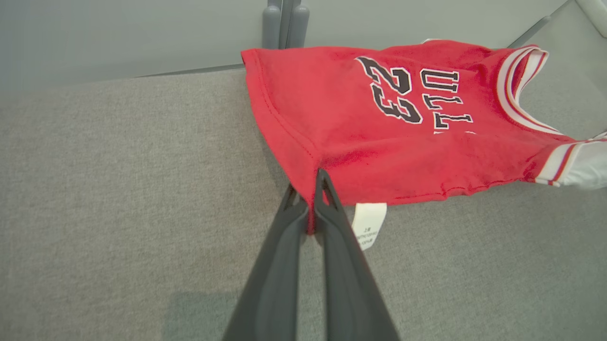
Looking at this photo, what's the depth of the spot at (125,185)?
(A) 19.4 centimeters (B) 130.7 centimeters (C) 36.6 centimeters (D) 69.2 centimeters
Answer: (A) 19.4 centimeters
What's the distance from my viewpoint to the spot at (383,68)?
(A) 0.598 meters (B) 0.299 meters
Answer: (B) 0.299 meters
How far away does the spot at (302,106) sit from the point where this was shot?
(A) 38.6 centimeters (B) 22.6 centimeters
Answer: (B) 22.6 centimeters
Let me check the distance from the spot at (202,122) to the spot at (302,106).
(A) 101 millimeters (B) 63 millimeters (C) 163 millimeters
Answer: (A) 101 millimeters
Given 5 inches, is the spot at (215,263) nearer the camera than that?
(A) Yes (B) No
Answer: (B) No
